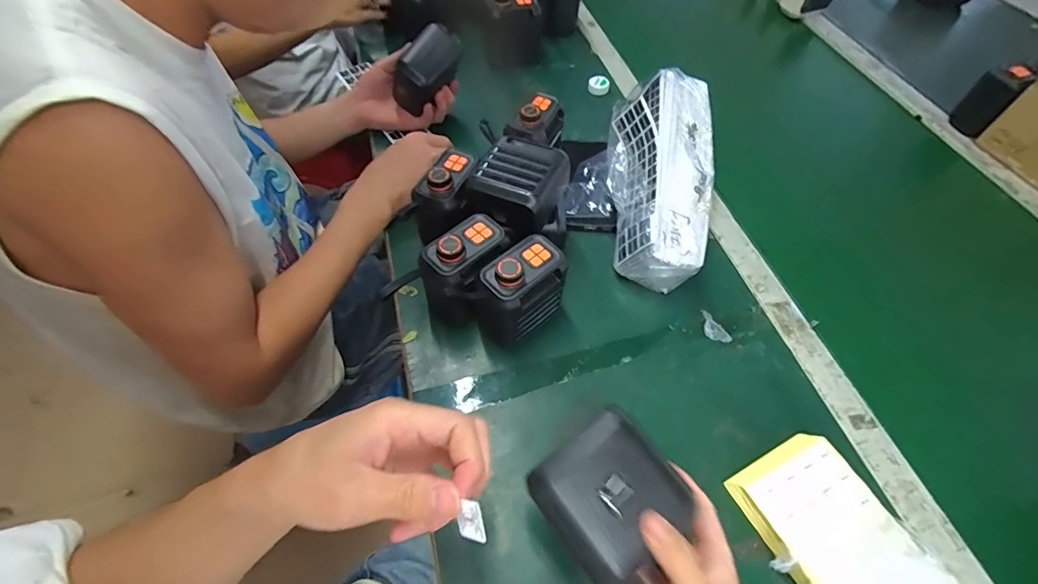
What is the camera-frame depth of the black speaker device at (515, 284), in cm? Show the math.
Edge pixels: (478, 320), (565, 257)
Actual size across the line of sight ≈ 10.8 cm
Apparent size = sqrt((565 - 478)^2 + (320 - 257)^2) = 107 px
Focal length ≈ 460 px
Depth = focal length * actual size / apparent size = 460 * 10.8 / 107 = 46.4 cm
